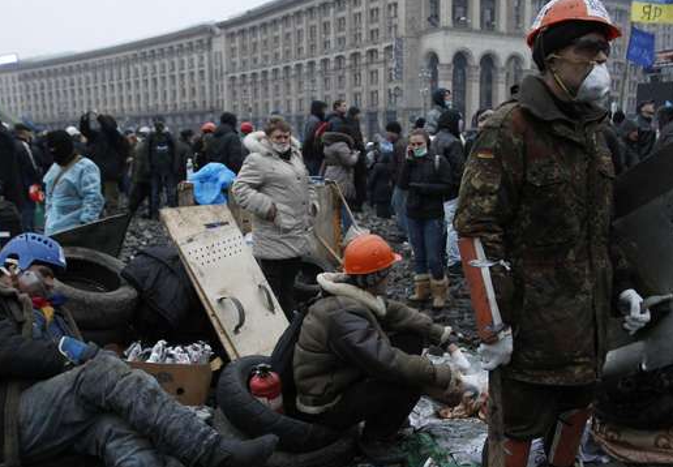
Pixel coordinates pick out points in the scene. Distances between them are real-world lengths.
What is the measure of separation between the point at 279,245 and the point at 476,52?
219ft

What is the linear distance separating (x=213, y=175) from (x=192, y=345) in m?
5.16

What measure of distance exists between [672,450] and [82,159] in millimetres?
5661

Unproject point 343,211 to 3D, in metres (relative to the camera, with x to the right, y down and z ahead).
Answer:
(0.10, -0.29, 8.55)

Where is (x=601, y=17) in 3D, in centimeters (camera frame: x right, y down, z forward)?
(103, -83, 245)

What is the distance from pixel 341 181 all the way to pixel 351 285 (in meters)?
6.63

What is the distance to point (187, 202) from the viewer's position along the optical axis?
34.6 ft

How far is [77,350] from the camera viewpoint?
310 cm

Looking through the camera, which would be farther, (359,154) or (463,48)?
(463,48)

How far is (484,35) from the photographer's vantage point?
67.7 metres

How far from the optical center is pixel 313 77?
81040 mm

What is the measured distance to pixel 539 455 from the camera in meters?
3.51

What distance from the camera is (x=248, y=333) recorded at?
15.7ft

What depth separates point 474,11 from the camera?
6841 cm

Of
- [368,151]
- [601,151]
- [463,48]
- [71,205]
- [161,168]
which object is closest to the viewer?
[601,151]

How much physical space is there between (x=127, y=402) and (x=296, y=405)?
108cm

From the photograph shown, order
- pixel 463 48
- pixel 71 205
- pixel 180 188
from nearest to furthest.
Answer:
pixel 71 205 → pixel 180 188 → pixel 463 48

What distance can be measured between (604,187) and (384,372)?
4.49 feet

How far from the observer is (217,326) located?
4617 millimetres

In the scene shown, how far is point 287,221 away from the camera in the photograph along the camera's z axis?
542 cm

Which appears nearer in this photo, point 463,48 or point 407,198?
point 407,198

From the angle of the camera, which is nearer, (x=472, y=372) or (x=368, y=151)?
(x=472, y=372)

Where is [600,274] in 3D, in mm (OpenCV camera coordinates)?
(1105, 173, 2599)
